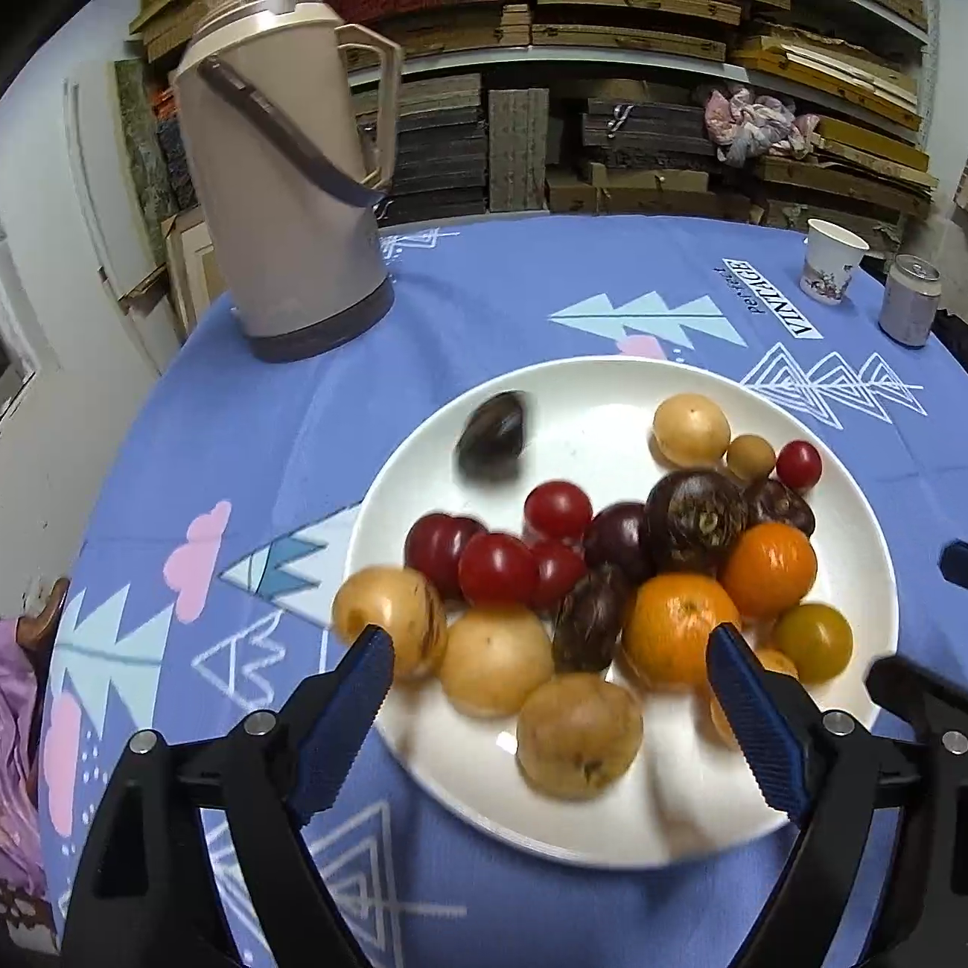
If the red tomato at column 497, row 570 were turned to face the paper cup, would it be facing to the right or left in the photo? Right
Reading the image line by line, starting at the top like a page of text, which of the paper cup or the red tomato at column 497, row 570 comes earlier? The paper cup
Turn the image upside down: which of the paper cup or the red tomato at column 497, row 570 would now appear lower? The paper cup
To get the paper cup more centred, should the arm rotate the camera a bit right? Yes
